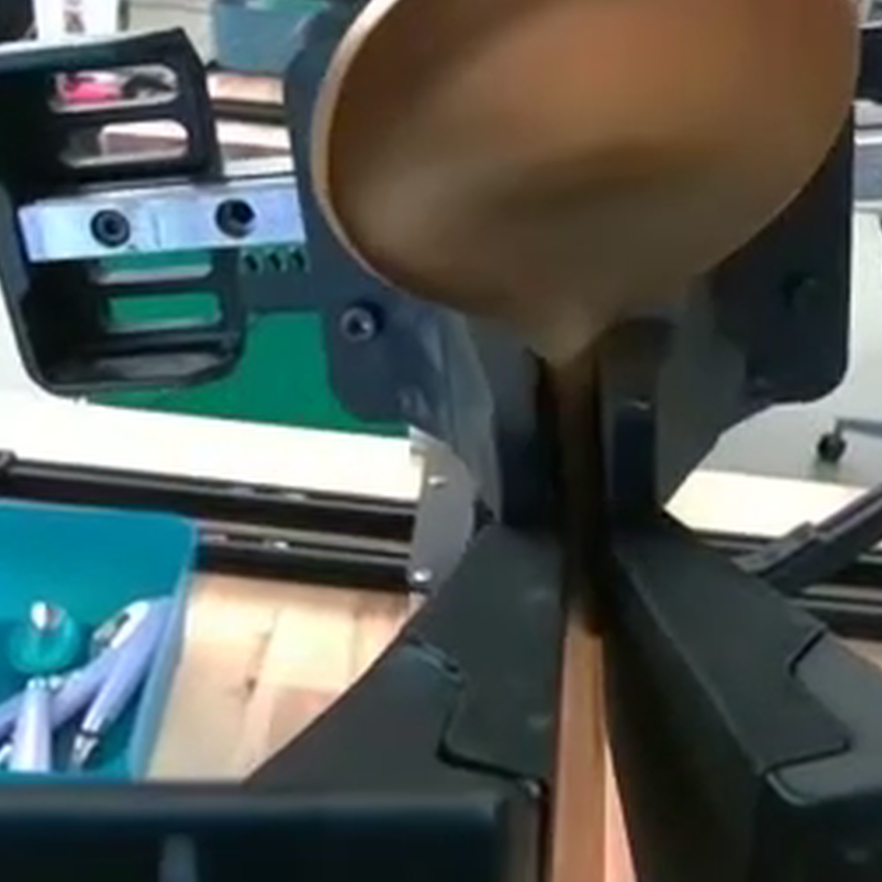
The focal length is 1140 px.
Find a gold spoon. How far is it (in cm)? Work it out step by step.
Pixel: (586, 99)
Edge pixels: (349, 37), (723, 258)
Apparent size = √((723 − 349)² + (258 − 37)²) = 434 px
True size ≈ 3.4 cm
Depth = focal length × true size / apparent size = 1140 × 3.4 / 434 = 8.9 cm
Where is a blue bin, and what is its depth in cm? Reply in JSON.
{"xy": [89, 558], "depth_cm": 60.8}
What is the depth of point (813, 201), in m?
0.155
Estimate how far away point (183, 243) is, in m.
0.182
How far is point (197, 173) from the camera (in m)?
0.186
